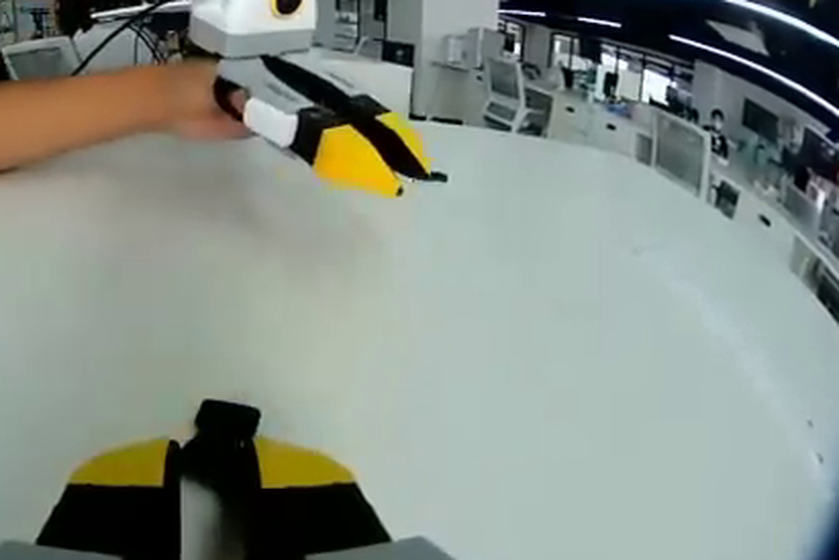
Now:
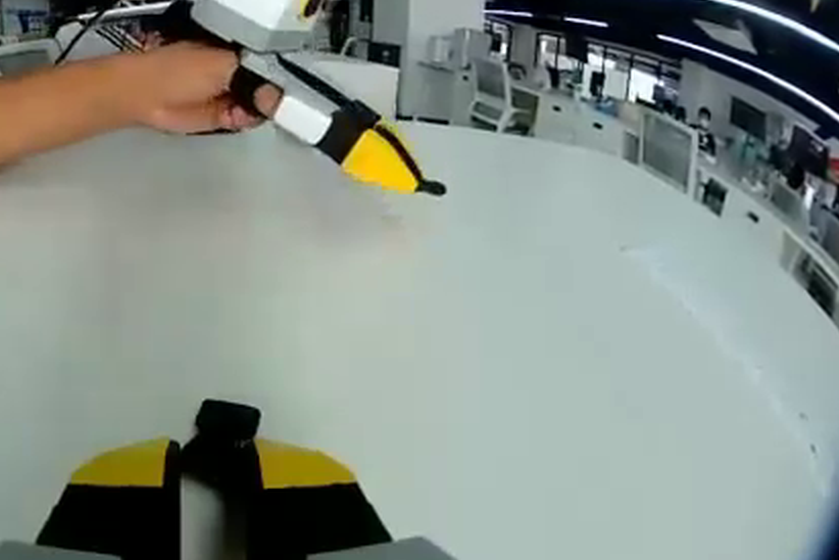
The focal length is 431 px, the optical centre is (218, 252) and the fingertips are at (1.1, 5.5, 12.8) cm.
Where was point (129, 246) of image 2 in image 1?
[134, 248]
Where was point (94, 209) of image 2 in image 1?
[102, 210]
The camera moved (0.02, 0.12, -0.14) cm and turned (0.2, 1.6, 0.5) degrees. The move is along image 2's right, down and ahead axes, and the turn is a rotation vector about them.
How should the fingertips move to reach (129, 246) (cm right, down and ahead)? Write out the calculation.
Match in image 1: (134, 248)
Lens distortion: small
Corrected for the turn = (134, 248) rotated by (-0.2, -1.6, -0.5) degrees = (121, 250)
Shift in x = 121 - 129 = -8 px, too small to triangulate
Estimated depth ≈ 26.2 cm
Right of the camera = (x - centre x) · depth / focal length = (129 - 218) · 26.2 / 431 = -5.4 cm
Down from the camera = (y - centre y) · depth / focal length = (246 - 252) · 26.2 / 431 = -0.4 cm
From the fingertips = (right, down, depth) - fingertips = (-5.4, -0.4, 26.2) - (1.1, 5.5, 12.8) = (-6.5, -5.9, 13.4) cm
If I closed now, would that point be between the fingertips? no
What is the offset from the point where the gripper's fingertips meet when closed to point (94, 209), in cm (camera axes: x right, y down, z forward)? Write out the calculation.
Match in image 1: (102, 210)
Lens distortion: small
Corrected for the turn = (102, 210) rotated by (-0.2, -1.6, -0.5) degrees = (89, 212)
Shift in x = 89 - 94 = -5 px, too small to triangulate
Estimated depth ≈ 31.4 cm
Right of the camera ≈ -9.3 cm
Down from the camera ≈ -3.2 cm
From the fingertips = (right, down, depth) - fingertips = (-9.3, -3.2, 31.4) - (1.1, 5.5, 12.8) = (-10.4, -8.7, 18.6) cm
If I closed now, would that point be between the fingertips? no
